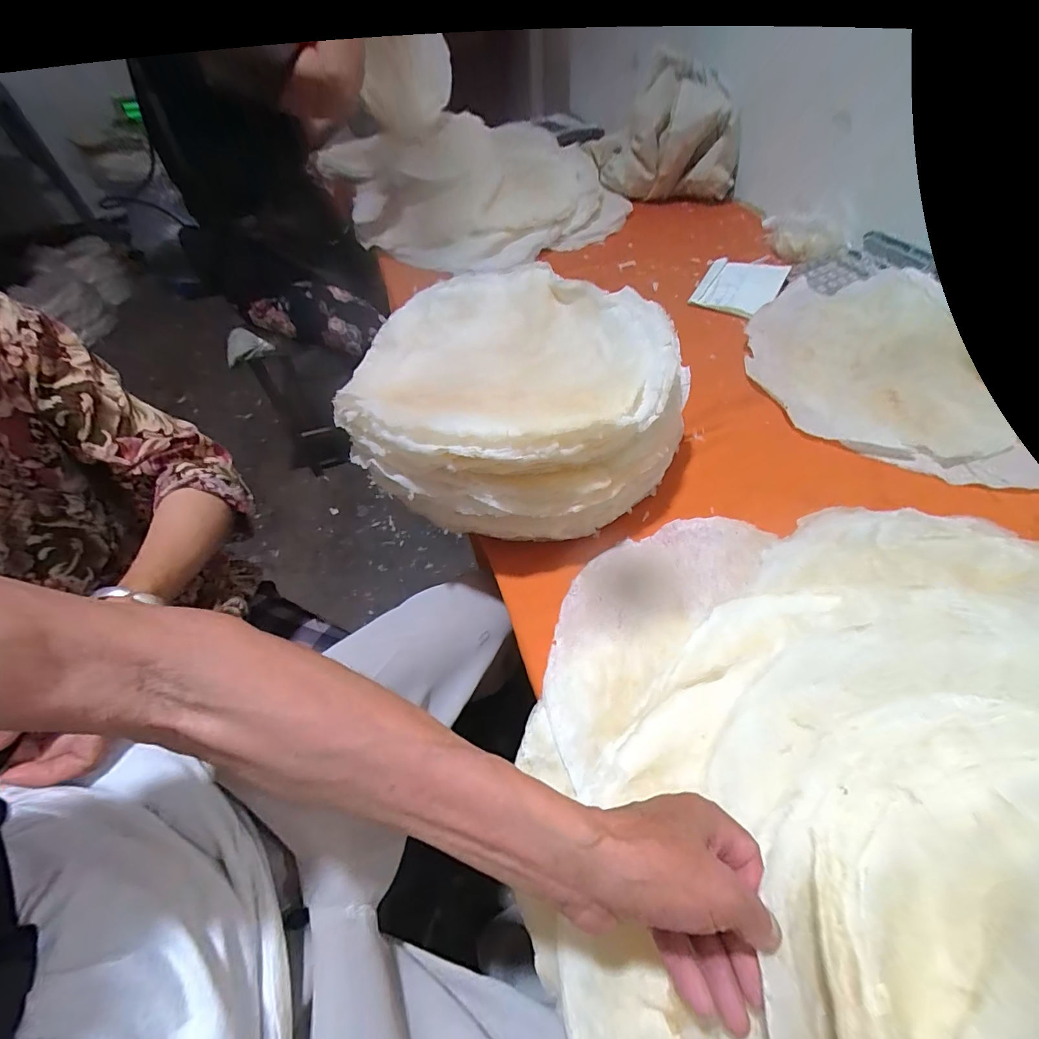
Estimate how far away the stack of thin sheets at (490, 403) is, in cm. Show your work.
Opposite edges: (332, 401), (686, 401)
Actual size ≈ 41.0 cm
Size in pixels = 686 − 332 = 354 px
Focal length ≈ 440 px
Distance from the camera = focal length × actual size ÷ size in pixels = 440 × 41.0 ÷ 354 = 51.0 cm
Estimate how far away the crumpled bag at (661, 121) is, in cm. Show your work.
Opposite edges: (587, 146), (740, 145)
Actual size ≈ 32.2 cm
Size in pixels = √((740 − 587)² + (146 − 145)²) = 153 px
Distance from the camera = focal length × actual size ÷ size in pixels = 440 × 32.2 ÷ 153 = 92.6 cm
